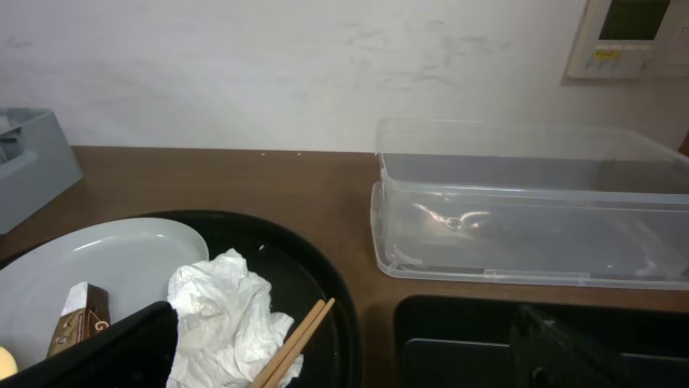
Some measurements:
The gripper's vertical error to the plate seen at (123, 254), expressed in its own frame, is 0.137 m down.
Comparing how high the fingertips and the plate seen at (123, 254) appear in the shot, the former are lower.
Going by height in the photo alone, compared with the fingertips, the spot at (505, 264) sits higher.
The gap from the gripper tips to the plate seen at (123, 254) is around 0.351 m.
